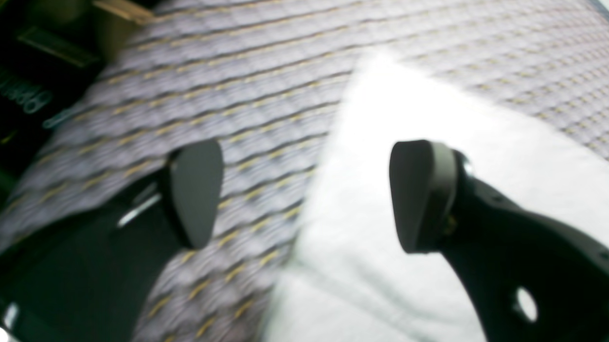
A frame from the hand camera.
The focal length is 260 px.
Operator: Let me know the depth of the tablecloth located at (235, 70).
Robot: The distance from the camera to the tablecloth located at (235, 70) is 10.2 in.
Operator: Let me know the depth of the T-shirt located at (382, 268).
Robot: The distance from the camera to the T-shirt located at (382, 268) is 8.9 in.
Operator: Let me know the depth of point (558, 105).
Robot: The distance from the camera to point (558, 105) is 11.9 in.
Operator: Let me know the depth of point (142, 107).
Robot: The distance from the camera to point (142, 107) is 9.3 in.
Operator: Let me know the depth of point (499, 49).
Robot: The distance from the camera to point (499, 49) is 12.3 in.
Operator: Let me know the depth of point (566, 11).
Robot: The distance from the camera to point (566, 11) is 13.8 in.
